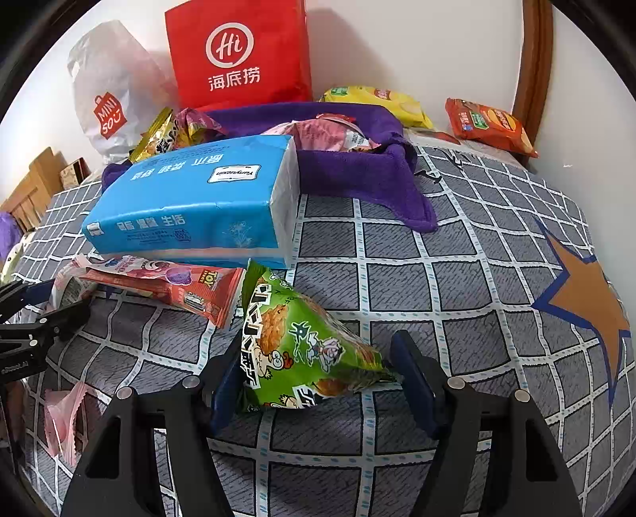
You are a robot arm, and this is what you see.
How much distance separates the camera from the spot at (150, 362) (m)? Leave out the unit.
0.105
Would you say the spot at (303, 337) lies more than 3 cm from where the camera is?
yes
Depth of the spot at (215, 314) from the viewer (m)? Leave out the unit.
0.121
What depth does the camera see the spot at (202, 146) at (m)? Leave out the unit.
0.144
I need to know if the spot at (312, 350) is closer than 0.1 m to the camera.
yes
